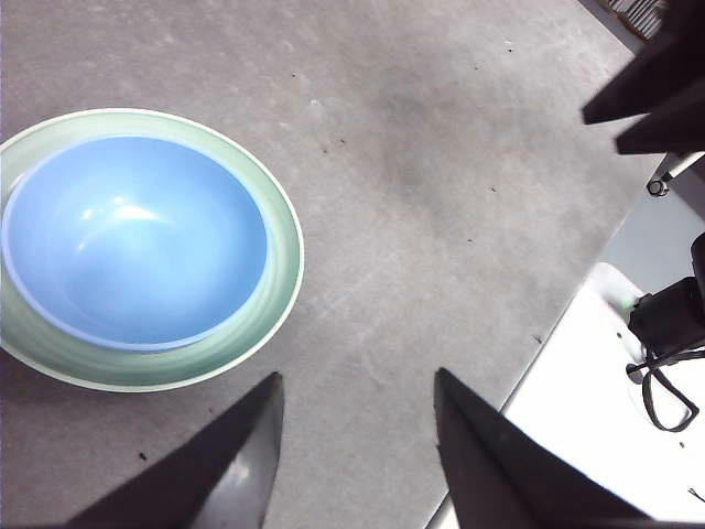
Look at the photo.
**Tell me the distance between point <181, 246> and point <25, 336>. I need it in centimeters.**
10.7

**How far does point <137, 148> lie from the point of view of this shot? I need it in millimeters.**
320

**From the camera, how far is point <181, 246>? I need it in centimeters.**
34.3

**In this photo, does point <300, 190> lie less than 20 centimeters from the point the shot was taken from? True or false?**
False

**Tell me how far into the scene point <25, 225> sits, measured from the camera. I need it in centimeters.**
28.3

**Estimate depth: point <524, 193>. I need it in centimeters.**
53.8

